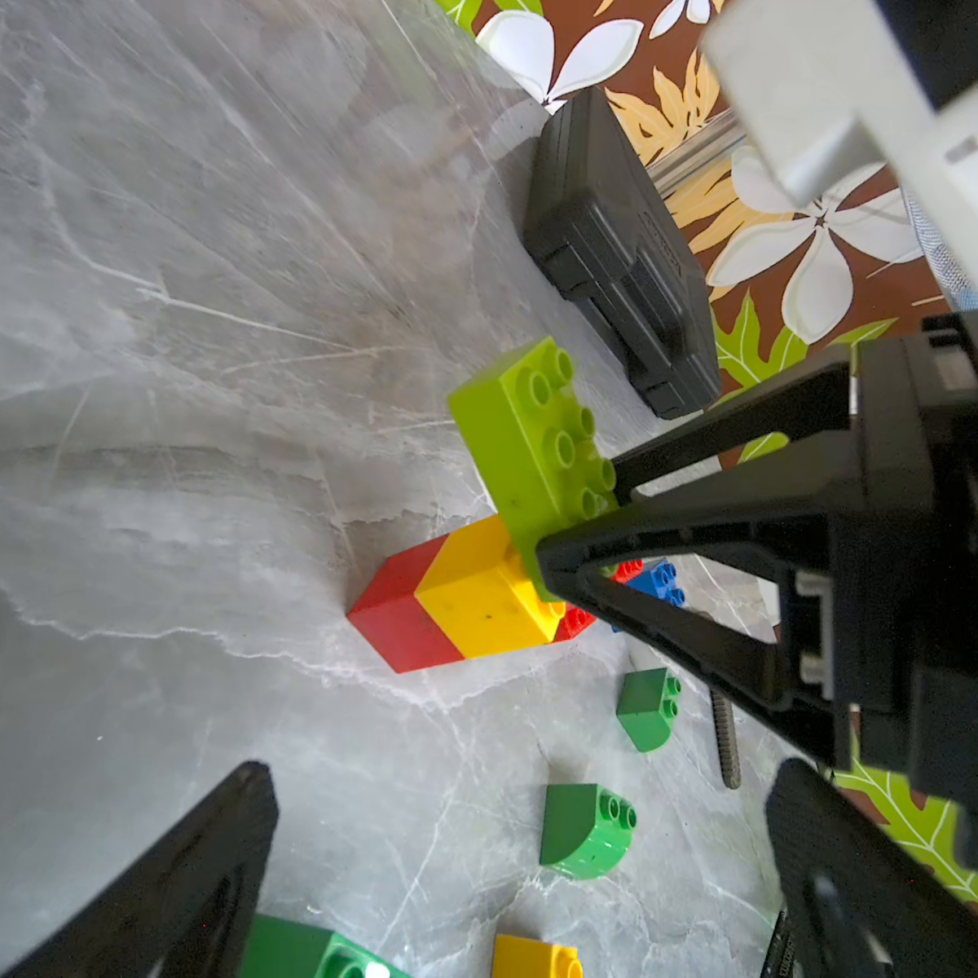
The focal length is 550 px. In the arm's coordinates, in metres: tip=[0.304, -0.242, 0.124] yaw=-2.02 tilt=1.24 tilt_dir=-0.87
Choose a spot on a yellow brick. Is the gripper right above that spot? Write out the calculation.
Yellow brick: at (477, 596)
Where the gripper would land: (216, 820)
Error right in the picture ~ 0.036 m
Error up in the picture ~ 0.059 m
Picture right, in the arm's axes = (cos(yaw), sin(yaw)) = (cos(-2.02), sin(-2.02)) = (-0.434, -0.901)
Picture up, in the arm's axes = (-sin(yaw), cos(yaw)) = (0.901, -0.434)
Move = error right * picture right + error up * picture up = 0.036 * (-0.434, -0.901) + 0.059 * (0.901, -0.434) = (0.038, -0.058) m
New position = tip + move = (0.304, -0.242) + (0.038, -0.058) = (0.342, -0.300) m
Length of the move = sqrt(0.038**2 + (-0.058)**2) = 0.069 m
Lined up (within 0.02 m)? 0.069 >= 0.02, so no
